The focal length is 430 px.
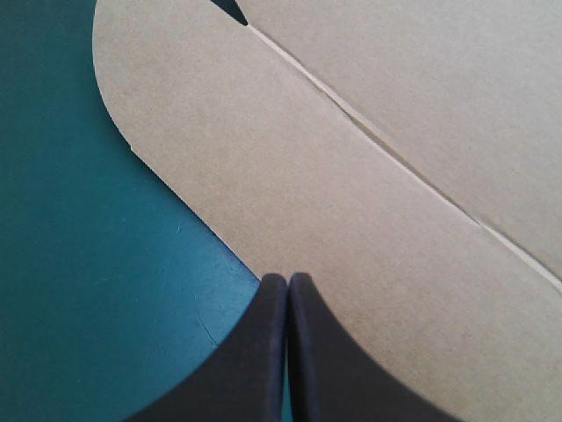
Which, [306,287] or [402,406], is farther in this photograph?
[306,287]

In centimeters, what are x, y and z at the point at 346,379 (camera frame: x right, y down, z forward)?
(1.1, 3.1, 7.1)

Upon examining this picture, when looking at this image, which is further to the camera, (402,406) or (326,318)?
(326,318)

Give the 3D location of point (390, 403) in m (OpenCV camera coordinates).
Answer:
(0.016, 0.031, 0.063)

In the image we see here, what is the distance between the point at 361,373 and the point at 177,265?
0.18 meters

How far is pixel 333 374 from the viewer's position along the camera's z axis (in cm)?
7.2

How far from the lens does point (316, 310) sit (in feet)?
0.32

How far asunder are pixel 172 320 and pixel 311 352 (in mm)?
164

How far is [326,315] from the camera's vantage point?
0.10m

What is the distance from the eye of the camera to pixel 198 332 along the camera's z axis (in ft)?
0.74

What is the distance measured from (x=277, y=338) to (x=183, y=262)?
0.16 metres

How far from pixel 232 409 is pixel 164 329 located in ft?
0.58

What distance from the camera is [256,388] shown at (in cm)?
6.8

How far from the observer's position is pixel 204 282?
0.23 meters

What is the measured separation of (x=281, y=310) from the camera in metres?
0.10

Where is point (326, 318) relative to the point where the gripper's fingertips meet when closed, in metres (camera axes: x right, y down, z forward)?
(0.009, -0.005, -0.030)

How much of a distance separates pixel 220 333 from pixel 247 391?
165 mm

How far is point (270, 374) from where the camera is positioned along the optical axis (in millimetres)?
72

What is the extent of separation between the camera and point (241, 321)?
9.2 centimetres

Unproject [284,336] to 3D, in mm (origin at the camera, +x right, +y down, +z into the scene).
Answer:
(1, 33, 98)

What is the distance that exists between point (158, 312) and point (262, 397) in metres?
0.18

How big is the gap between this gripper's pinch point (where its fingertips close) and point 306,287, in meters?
0.02
